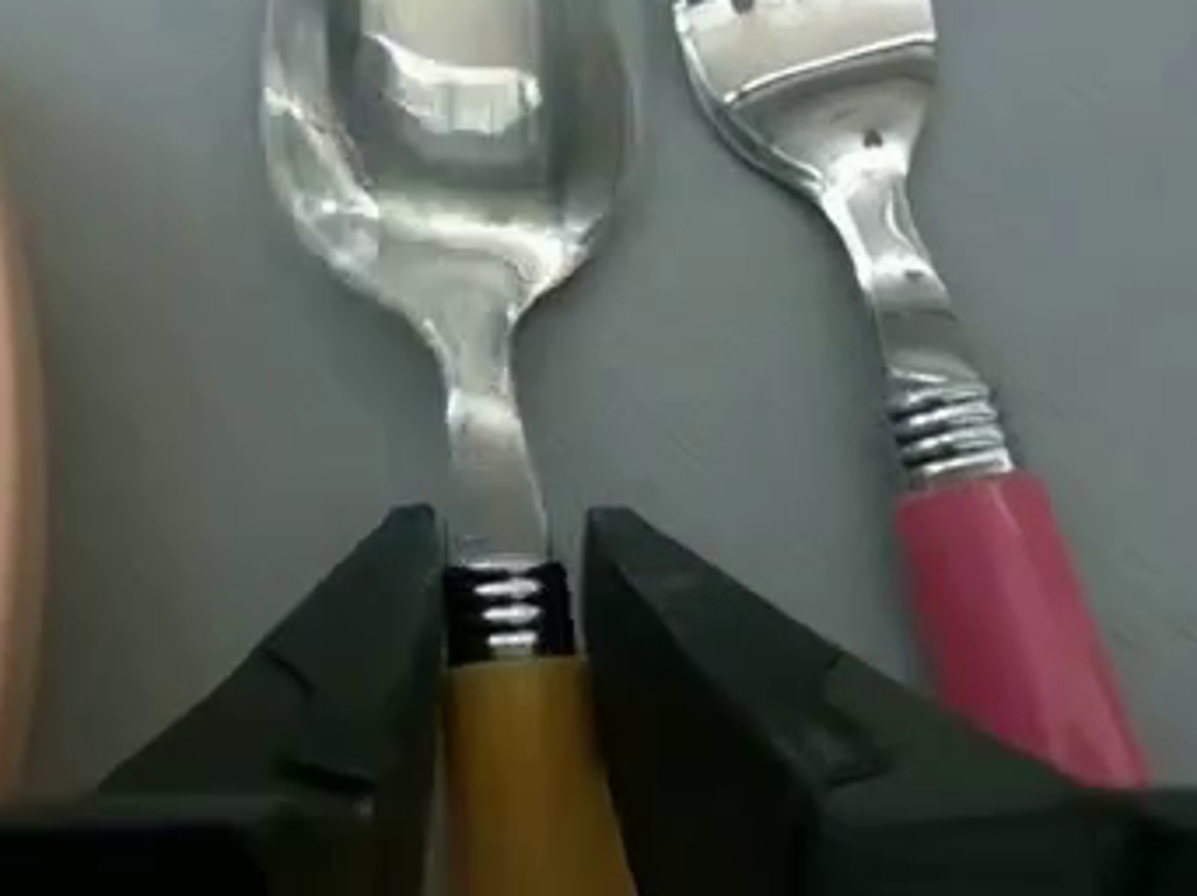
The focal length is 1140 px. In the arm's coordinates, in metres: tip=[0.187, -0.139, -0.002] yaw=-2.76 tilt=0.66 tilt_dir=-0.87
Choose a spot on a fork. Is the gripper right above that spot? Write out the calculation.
Fork: at (894, 208)
Where the gripper would land: (542, 568)
Gap right in the picture ~ 0.037 m
Gap up in the picture ~ 0.038 m
Picture right, in the arm's axes = (cos(yaw), sin(yaw)) = (cos(-2.76), sin(-2.76)) = (-0.928, -0.372)
Picture up, in the arm's axes = (-sin(yaw), cos(yaw)) = (0.372, -0.928)
Move = gap right * picture right + gap up * picture up = 0.037 * (-0.928, -0.372) + 0.038 * (0.372, -0.928) = (-0.020, -0.049) m
New position = tip + move = (0.187, -0.139) + (-0.020, -0.049) = (0.167, -0.188) m
Distance to move = sqrt((-0.020)**2 + (-0.049)**2) = 0.053 m
Lined up (within 0.02 m)? 0.053 >= 0.02, so no
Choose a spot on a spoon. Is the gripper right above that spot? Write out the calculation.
Spoon: at (453, 68)
Where the gripper would land: (542, 568)
Gap right in the picture ~ -0.009 m
Gap up in the picture ~ 0.055 m
Picture right, in the arm's axes = (cos(yaw), sin(yaw)) = (cos(-2.76), sin(-2.76)) = (-0.928, -0.372)
Picture up, in the arm's axes = (-sin(yaw), cos(yaw)) = (0.372, -0.928)
Move = gap right * picture right + gap up * picture up = -0.009 * (-0.928, -0.372) + 0.055 * (0.372, -0.928) = (0.029, -0.048) m
New position = tip + move = (0.187, -0.139) + (0.029, -0.048) = (0.216, -0.187) m
Distance to move = sqrt(0.029**2 + (-0.048)**2) = 0.056 m
Lined up (within 0.02 m)? 0.056 >= 0.02, so no
